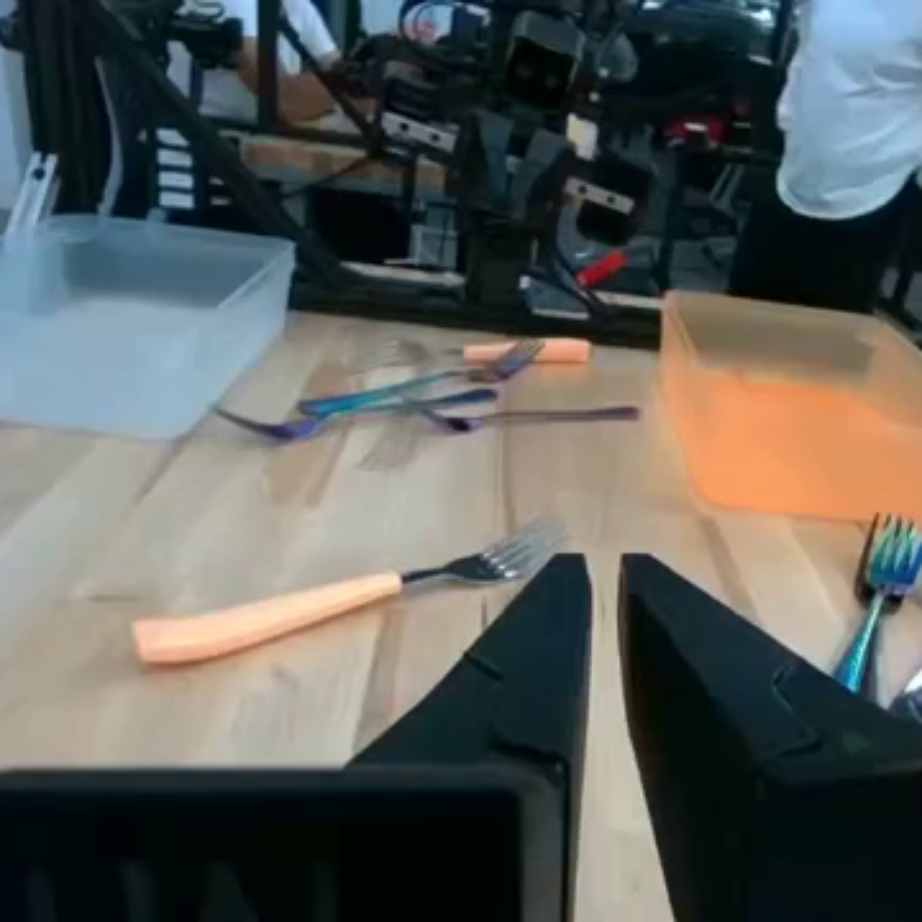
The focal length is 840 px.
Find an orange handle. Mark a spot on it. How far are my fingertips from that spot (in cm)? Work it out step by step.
Where the fingertips would meet: pixel (624, 601), depth: about 10.9 cm
Orange handle: pixel (195, 638), depth: about 29.7 cm
Ahead = object depth - fingertip depth = 29.7 - 10.9 = 18.8 cm
Right of the fingertips: about -13.5 cm
Down from the fingertips: about 4.6 cm
Distance = sqrt(ahead^2 + right^2 + down^2) = sqrt(18.8^2 + (-13.5)^2 + 4.6^2) = 23.6 cm
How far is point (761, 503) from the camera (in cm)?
45.6
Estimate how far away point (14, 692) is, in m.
0.28
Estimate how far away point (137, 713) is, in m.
0.28
